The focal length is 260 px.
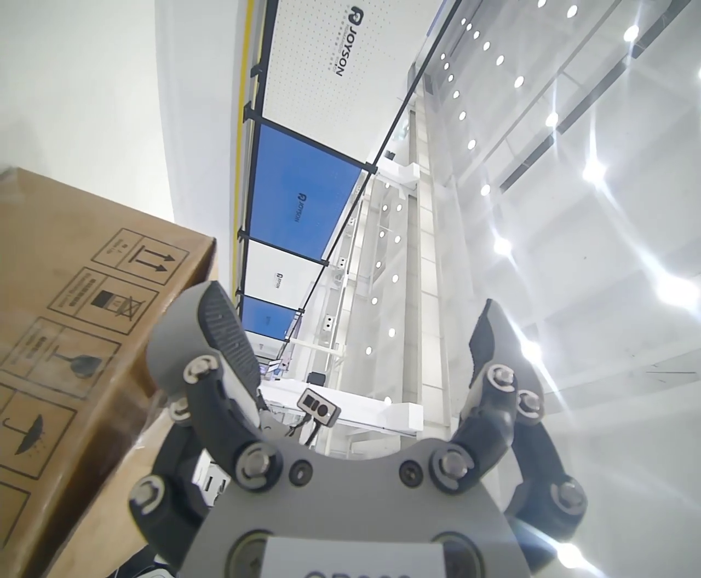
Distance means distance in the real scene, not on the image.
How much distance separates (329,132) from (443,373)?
4.38 m

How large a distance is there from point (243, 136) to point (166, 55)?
1.14 meters

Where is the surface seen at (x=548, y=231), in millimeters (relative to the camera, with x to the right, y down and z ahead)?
(3003, -903, 3980)

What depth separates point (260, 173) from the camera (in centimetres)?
246.4

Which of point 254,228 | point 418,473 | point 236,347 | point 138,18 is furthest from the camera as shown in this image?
point 254,228

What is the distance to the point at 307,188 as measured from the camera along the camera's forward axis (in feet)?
8.39

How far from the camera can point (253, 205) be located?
276.4 centimetres

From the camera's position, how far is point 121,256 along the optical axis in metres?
0.17

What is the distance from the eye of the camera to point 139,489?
0.06 metres

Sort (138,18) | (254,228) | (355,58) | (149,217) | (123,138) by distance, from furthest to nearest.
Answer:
(254,228), (355,58), (123,138), (138,18), (149,217)

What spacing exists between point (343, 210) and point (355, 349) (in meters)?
4.77

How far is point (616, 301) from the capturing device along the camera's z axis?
9.835 ft

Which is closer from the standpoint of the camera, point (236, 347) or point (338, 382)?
point (236, 347)

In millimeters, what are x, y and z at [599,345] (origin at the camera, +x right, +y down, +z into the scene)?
(2984, 680, 3037)

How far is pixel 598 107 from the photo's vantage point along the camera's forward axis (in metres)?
3.56

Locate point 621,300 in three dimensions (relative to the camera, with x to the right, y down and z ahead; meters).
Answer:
(3.204, 0.135, 2.962)

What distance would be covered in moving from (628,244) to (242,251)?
15.880 ft

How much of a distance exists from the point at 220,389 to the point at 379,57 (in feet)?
7.53

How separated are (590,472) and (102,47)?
4.43 meters

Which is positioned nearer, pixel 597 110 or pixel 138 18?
pixel 138 18

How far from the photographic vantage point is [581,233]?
11.650 feet

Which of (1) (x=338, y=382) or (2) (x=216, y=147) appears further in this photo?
(1) (x=338, y=382)

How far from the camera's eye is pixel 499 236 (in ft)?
15.32
